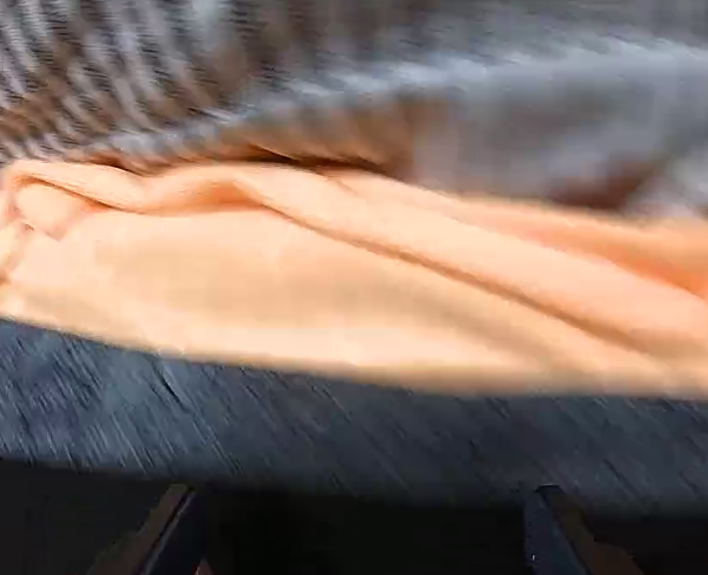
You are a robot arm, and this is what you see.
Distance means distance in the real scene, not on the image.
The spot at pixel (258, 302) is how far from the spot at pixel (52, 23)? Tell me briefly.

Just about 9.1 cm.

What distance separates the spot at pixel (227, 90) from the camera? Tell me briefly.

11.6 cm or so.

how much behind the spot at pixel (686, 156) is the spot at pixel (258, 302)
Tell me briefly.

Roughly 3.9 cm farther from the camera.

